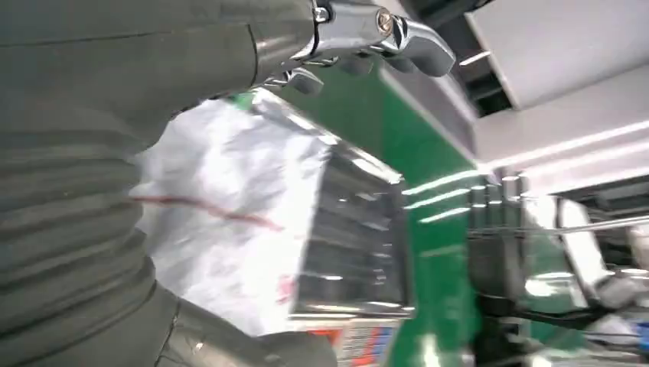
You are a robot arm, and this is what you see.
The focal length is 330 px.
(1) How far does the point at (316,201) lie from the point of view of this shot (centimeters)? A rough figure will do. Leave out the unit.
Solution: 38
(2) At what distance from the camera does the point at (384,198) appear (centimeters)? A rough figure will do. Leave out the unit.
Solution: 48
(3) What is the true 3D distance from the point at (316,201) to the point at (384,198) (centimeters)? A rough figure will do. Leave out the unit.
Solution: 14
